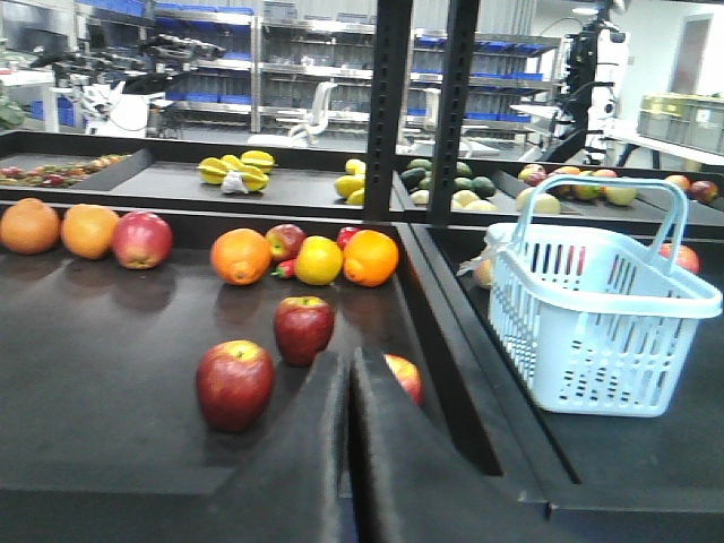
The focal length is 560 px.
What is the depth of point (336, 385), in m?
0.11
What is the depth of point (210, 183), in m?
1.56
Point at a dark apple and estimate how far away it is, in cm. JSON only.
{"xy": [285, 238], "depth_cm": 97.6}
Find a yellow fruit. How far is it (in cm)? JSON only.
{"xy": [318, 266], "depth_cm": 89.2}
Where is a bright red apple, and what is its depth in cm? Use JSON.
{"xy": [141, 243], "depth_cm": 91.5}
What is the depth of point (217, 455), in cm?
51.9
